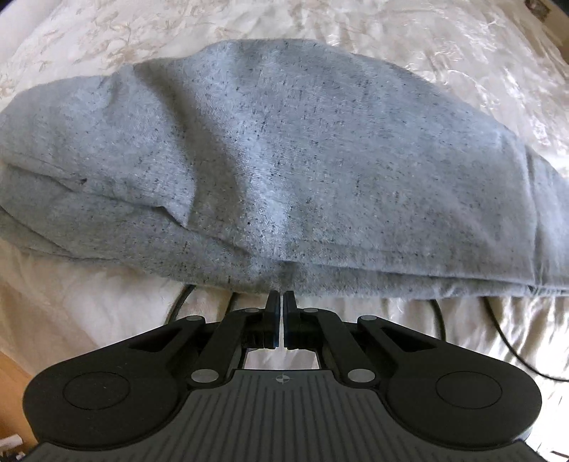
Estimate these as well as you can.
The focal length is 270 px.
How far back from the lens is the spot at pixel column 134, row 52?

It's 8.1 in away.

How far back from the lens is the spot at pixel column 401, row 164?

It's 6.3 in away.

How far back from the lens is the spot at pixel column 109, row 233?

It's 5.4 in away.

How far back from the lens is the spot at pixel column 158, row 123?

It's 6.0 in away.

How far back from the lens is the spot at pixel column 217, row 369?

It's 2.4 in away.

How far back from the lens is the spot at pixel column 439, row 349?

It's 2.5 in away.

